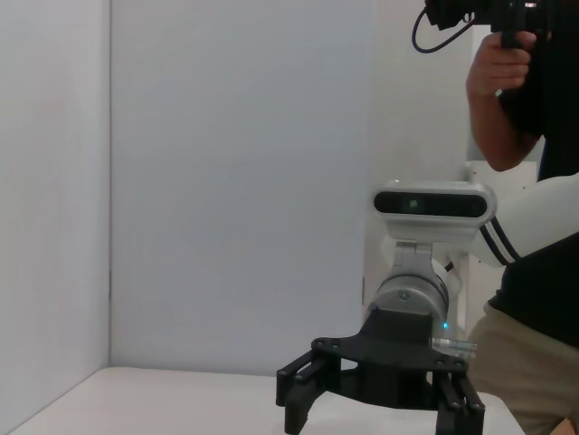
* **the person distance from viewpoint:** 82.3 cm
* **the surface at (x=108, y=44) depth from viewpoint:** 83.4 cm
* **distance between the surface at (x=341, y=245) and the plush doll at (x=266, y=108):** Plush doll not visible
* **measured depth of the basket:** No basket in view
